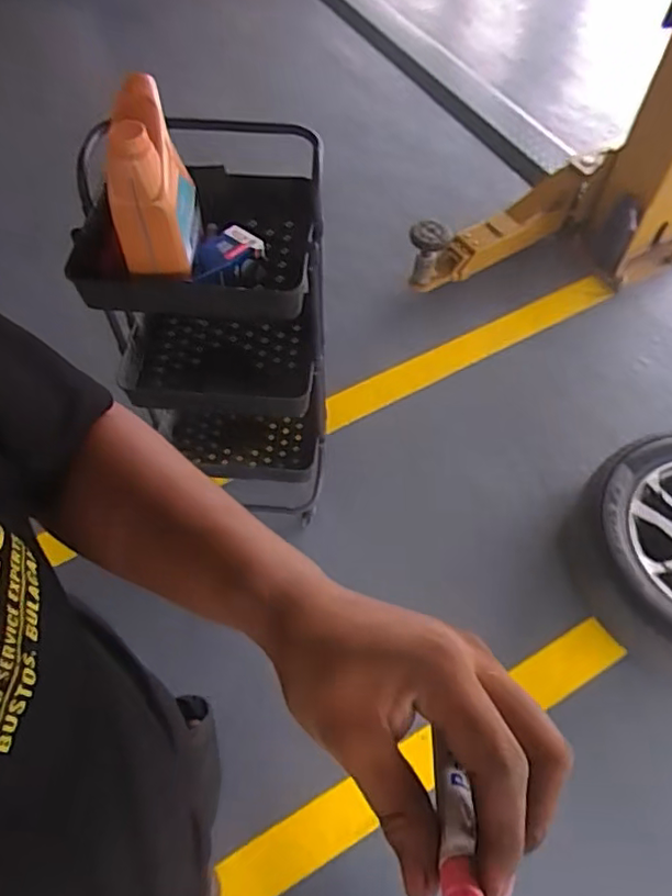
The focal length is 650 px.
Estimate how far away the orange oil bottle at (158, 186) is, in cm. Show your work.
Edge pixels: (128, 74), (168, 275)
True size ≈ 32.0 cm
Size in the image = √((168 − 128)² + (275 − 74)²) = 205 px
Distance from the camera = focal length × true size / size in the image = 650 × 32.0 / 205 = 101.5 cm
